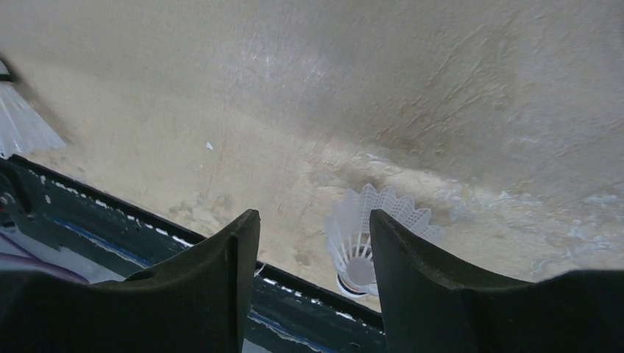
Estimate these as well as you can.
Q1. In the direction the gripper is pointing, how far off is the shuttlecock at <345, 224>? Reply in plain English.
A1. About 2.4 centimetres, forward only.

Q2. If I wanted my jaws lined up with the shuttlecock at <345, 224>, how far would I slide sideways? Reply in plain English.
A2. It's 1.9 centimetres right.

